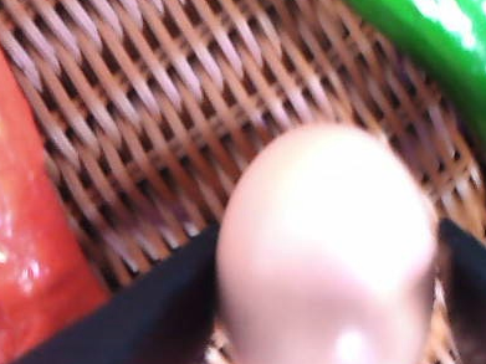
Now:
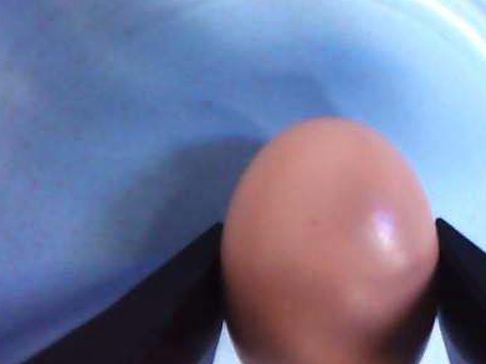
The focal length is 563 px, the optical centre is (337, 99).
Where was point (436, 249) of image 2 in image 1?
on the gripper
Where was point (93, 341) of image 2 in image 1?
on the gripper
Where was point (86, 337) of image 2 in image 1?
on the gripper
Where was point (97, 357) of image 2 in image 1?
on the gripper
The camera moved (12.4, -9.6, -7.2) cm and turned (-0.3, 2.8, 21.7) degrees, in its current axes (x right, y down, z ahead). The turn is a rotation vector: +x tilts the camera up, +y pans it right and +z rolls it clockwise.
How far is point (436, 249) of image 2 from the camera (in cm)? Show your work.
Match in image 1: it moves with the camera, so can't triangulate
Depth ≈ 10.9 cm
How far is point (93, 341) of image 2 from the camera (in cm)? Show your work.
Match in image 1: it moves with the camera, so can't triangulate
Depth ≈ 7.8 cm
